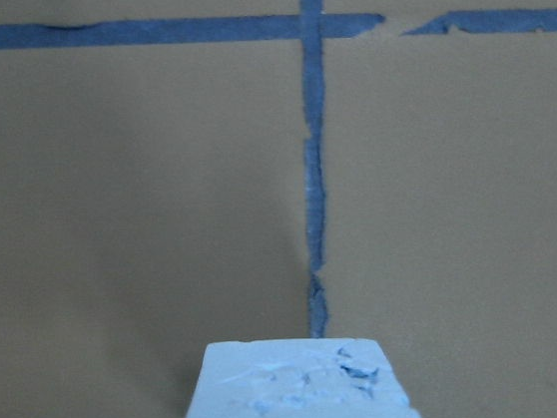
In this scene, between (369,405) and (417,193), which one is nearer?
(369,405)

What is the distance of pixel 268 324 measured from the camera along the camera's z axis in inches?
8.07

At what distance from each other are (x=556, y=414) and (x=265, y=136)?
18.9 cm

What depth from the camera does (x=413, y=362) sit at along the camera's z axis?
214 mm

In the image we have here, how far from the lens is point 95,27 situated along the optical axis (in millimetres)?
188

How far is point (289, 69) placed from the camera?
0.646ft

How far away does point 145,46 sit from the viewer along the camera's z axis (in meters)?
0.190

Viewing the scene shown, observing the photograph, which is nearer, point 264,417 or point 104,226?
point 264,417

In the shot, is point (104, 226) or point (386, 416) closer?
point (386, 416)

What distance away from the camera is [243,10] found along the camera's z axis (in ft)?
0.633

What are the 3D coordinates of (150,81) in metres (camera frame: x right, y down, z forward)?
(-0.054, -0.053, 0.191)

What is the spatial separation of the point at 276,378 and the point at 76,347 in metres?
0.109

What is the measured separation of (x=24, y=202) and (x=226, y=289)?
0.302 feet

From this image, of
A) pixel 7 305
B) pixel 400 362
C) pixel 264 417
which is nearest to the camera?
pixel 264 417

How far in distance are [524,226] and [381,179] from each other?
0.229ft

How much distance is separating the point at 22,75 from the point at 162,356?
0.433ft

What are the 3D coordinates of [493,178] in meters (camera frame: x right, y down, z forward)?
(0.096, -0.014, 0.210)

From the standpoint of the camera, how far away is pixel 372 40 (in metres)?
0.199

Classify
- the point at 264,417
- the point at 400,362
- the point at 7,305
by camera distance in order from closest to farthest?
1. the point at 264,417
2. the point at 7,305
3. the point at 400,362

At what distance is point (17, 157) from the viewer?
18.9 cm

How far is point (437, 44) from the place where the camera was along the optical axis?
0.202 meters

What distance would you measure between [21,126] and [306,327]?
0.148 meters

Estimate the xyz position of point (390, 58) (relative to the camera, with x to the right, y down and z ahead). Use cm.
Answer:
(4.8, -6.5, 20.1)
